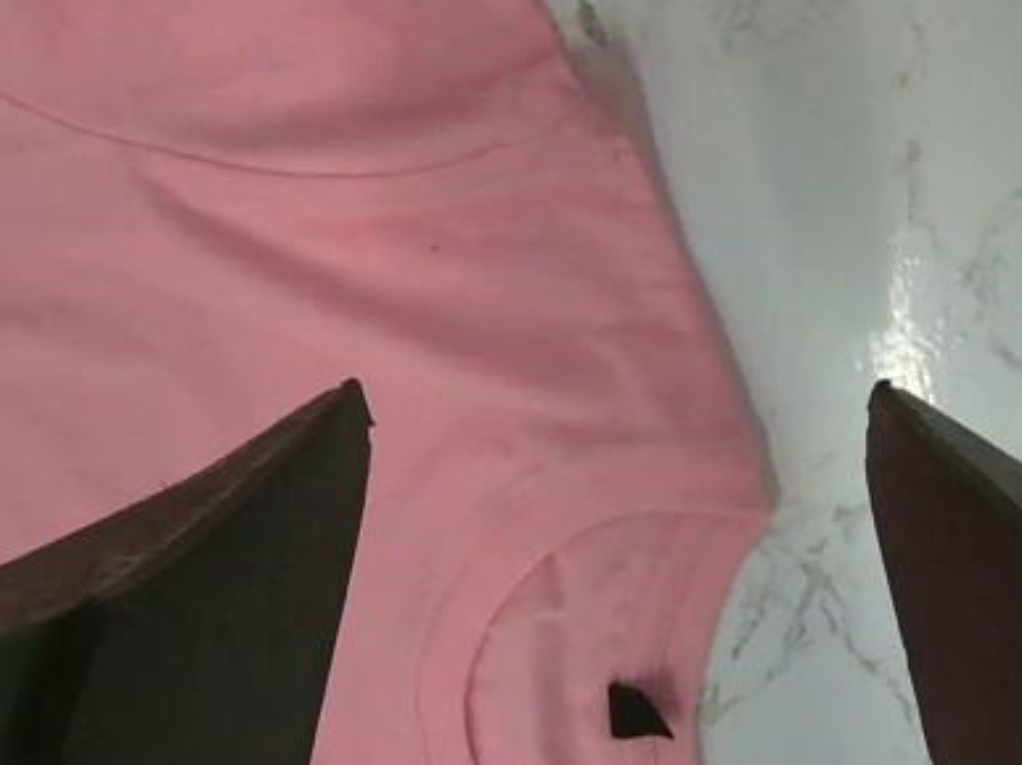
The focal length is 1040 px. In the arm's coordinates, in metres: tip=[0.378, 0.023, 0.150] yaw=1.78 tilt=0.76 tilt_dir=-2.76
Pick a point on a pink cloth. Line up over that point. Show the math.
Pink cloth: at (242, 141)
Where the gripper would land: (698, 290)
Offset right in the image ≈ -0.128 m
Offset up in the image ≈ 0.041 m
Image right, in the arm's axes = (cos(yaw), sin(yaw)) = (cos(1.78), sin(1.78)) = (-0.208, 0.978)
Image up, in the arm's axes = (-sin(yaw), cos(yaw)) = (-0.978, -0.208)
Move = offset right × image right + offset up × image up = -0.128 × (-0.208, 0.978) + 0.041 × (-0.978, -0.208) = (-0.013, -0.134) m
Target = tip + move = (0.378, 0.023) + (-0.013, -0.134) = (0.365, -0.111) m
Distance to move = √((-0.013)² + (-0.134)²) = 0.135 m
Lined up before moving (within 0.02 m)? 0.135 ≥ 0.02, so no
